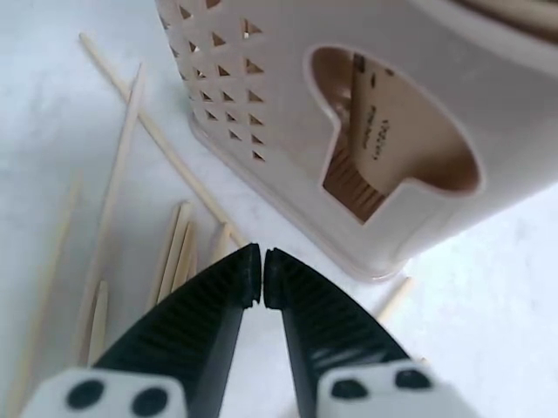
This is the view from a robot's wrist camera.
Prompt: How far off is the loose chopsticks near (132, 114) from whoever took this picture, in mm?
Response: 237

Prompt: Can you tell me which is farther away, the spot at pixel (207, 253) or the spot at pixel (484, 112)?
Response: spot at pixel (207, 253)

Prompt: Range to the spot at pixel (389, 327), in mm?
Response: 196

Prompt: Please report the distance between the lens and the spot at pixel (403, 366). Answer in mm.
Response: 81

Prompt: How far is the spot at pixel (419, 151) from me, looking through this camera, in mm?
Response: 100

